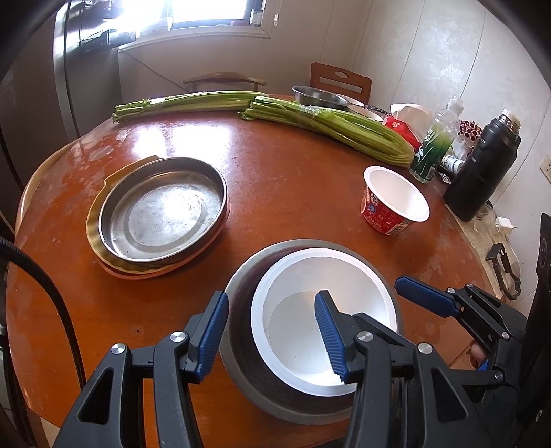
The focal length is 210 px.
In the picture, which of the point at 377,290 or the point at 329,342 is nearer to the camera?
the point at 329,342

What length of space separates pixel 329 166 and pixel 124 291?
0.350 meters

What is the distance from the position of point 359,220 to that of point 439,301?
172 mm

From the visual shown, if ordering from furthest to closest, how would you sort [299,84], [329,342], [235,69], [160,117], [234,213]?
[299,84] → [235,69] → [160,117] → [234,213] → [329,342]

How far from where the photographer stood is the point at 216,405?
12.5cm

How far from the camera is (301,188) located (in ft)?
0.962

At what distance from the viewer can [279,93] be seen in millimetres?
1135

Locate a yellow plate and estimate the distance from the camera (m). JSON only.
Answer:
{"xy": [94, 213], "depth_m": 0.157}

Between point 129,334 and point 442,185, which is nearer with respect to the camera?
point 129,334

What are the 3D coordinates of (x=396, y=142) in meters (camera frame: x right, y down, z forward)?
(0.268, -0.213, 0.367)

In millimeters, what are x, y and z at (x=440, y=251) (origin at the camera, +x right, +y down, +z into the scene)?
(273, 17, 267)

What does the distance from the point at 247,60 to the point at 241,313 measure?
137.9 centimetres

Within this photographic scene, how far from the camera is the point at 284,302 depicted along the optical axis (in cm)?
17.8

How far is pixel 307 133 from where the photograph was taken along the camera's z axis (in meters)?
0.418

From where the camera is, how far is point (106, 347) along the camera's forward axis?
128mm

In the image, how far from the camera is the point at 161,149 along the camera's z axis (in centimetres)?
31.2

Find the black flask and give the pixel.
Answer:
(482,165)

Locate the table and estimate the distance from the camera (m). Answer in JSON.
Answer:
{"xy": [275, 179], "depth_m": 0.295}

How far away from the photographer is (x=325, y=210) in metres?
0.272

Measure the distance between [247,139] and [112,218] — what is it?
0.277m
